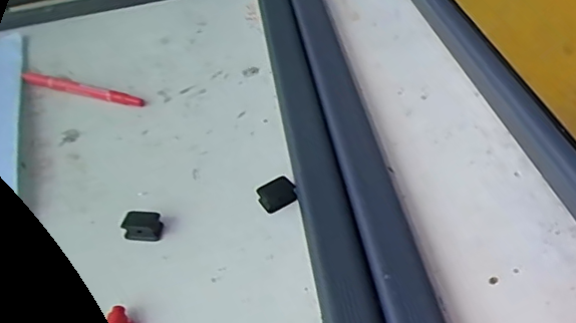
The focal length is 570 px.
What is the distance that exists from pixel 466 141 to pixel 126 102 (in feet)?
0.835

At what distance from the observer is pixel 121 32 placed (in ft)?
1.711

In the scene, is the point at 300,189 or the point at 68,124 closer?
the point at 300,189

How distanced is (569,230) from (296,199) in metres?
0.158

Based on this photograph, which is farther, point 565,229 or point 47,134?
point 47,134

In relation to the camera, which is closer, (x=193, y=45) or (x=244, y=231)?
(x=244, y=231)

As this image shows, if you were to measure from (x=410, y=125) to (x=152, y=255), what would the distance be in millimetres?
195

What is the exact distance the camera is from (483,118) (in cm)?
39.4

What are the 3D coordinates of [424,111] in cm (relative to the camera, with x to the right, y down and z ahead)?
(9.8, -3.5, 40.4)

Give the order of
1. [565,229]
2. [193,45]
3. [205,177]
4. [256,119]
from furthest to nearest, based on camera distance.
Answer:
[193,45] > [256,119] > [205,177] > [565,229]

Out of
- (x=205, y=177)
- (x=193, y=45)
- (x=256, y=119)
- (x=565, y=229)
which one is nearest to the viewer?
(x=565, y=229)

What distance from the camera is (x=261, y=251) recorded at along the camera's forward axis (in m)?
0.330

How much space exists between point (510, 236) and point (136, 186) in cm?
23.4

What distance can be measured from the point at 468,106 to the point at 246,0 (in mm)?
247

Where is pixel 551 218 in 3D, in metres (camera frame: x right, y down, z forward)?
(0.152, 0.033, 0.327)

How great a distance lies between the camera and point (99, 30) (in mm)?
528

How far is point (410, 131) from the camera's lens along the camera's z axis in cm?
39.1

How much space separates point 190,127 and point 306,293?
16.7cm

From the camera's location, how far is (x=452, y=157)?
14.54 inches

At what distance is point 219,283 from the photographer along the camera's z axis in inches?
12.49

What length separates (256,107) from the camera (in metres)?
0.423

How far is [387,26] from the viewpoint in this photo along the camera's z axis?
495 mm

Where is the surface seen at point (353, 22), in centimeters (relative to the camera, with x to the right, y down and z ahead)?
(5.8, -12.3, 50.3)
